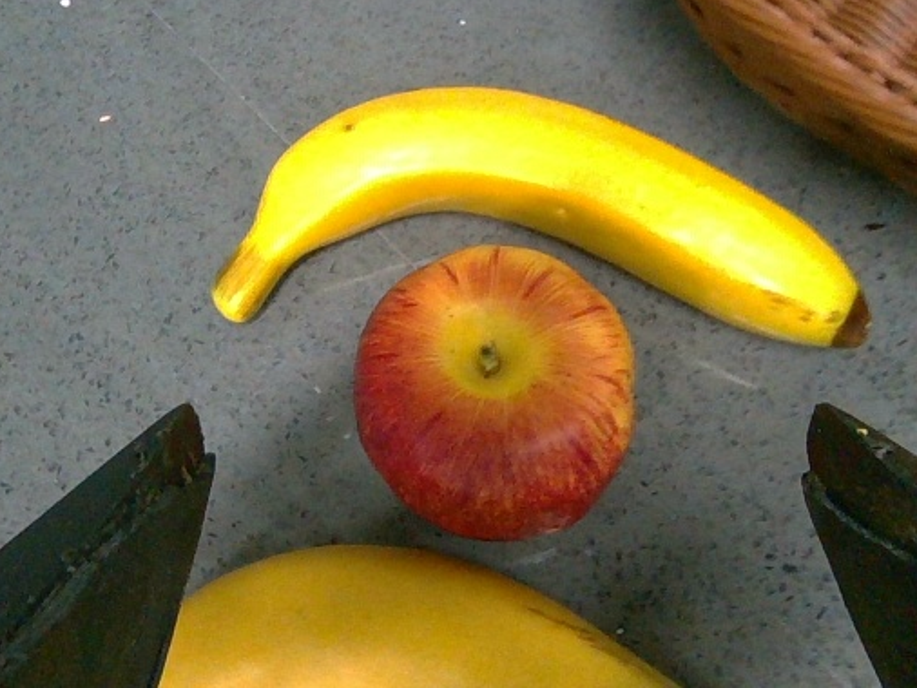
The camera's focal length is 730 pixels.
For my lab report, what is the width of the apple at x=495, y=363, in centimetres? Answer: Something like 6 cm.
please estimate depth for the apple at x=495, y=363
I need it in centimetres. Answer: Maybe 16 cm.
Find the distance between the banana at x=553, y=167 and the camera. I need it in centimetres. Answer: 21 cm or so.
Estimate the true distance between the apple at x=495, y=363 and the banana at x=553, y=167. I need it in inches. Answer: roughly 3 in
